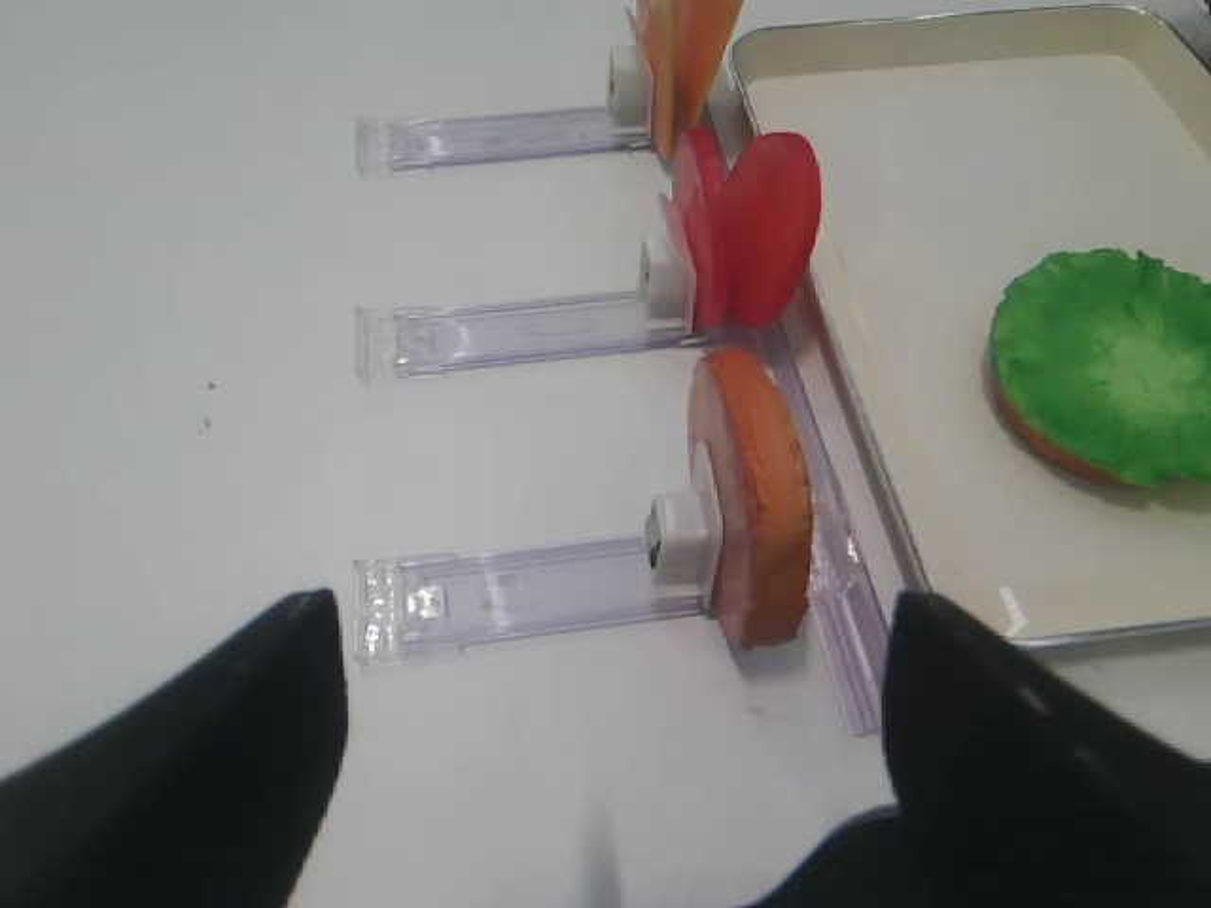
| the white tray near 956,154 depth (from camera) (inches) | 19 |
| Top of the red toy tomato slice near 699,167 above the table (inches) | 3 |
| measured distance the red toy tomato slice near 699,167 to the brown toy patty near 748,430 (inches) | 6 |
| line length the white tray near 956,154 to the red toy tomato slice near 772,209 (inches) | 7 |
